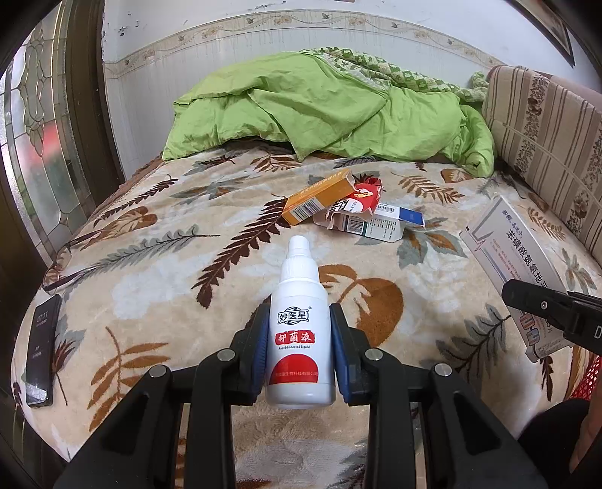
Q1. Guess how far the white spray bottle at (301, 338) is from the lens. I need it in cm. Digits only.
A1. 9

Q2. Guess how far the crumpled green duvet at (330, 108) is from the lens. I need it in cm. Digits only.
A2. 51

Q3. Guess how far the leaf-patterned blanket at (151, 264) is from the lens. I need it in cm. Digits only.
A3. 25

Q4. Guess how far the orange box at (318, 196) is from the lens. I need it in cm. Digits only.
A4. 27

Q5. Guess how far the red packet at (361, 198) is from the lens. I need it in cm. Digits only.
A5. 27

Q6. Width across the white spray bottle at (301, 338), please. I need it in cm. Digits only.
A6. 3

